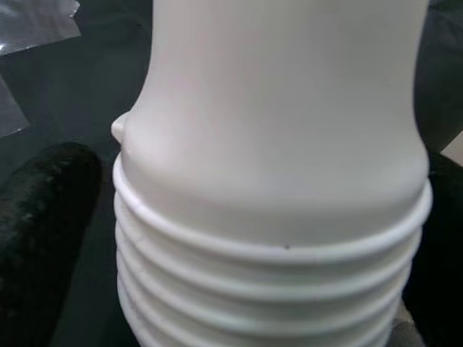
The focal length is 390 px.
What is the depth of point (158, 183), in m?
0.062
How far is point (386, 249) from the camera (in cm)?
6.0
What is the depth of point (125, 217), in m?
0.067
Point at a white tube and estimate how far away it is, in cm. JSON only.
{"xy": [274, 196], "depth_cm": 5.6}
